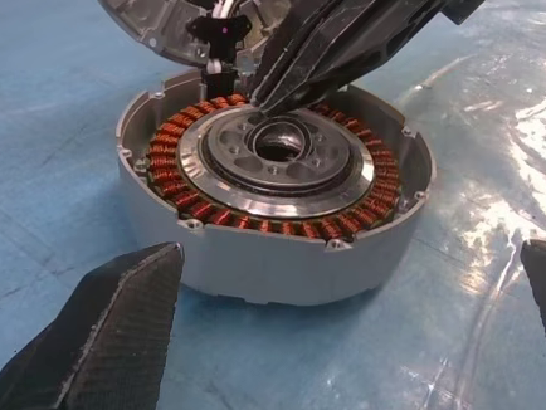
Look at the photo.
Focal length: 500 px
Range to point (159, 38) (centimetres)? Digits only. 16.0
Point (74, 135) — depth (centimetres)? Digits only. 19.2
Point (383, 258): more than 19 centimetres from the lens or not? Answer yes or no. No
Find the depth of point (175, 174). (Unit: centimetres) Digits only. 14.1
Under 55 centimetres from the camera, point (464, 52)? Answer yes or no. Yes
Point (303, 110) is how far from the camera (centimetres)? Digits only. 16.3
